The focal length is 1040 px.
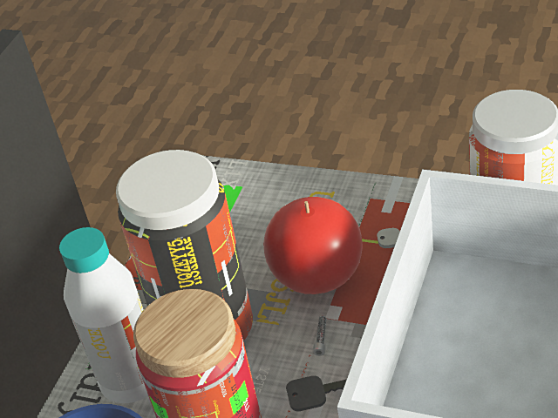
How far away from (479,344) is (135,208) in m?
0.268

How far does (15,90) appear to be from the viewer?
948mm

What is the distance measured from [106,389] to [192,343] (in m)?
0.162

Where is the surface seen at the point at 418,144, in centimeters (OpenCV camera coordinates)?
(30.5, -14.2, 226.9)

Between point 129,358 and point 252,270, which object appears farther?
point 252,270

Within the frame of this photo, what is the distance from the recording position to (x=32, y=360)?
1.030 meters

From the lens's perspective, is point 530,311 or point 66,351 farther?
point 66,351

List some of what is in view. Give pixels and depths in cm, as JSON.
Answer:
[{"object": "key", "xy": [309, 392], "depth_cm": 74.3}, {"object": "jar", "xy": [193, 358], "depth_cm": 61.3}]

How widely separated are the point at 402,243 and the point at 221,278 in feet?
0.425

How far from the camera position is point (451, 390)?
2.388 feet

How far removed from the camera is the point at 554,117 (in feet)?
2.490

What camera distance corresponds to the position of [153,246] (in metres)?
0.696

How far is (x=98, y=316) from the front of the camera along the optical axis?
2.291 feet

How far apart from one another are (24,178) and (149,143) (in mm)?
1429

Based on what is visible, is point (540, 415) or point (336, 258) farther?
point (336, 258)

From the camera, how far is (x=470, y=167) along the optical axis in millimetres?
801

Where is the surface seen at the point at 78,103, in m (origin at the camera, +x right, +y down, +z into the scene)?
(-0.494, -0.261, 2.560)

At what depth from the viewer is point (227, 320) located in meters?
0.632
